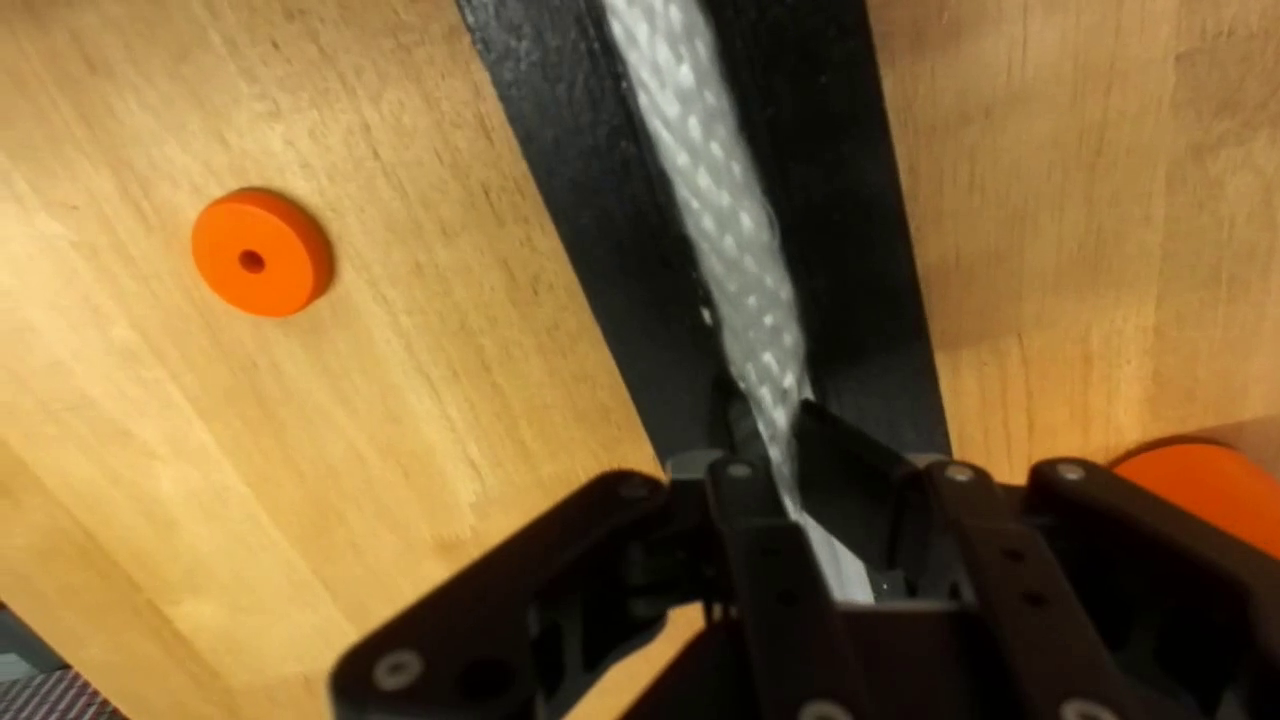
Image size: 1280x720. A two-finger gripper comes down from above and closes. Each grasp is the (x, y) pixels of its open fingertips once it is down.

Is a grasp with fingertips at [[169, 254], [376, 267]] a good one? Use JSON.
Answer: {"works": true}

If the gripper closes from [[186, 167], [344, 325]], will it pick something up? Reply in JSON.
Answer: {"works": true}

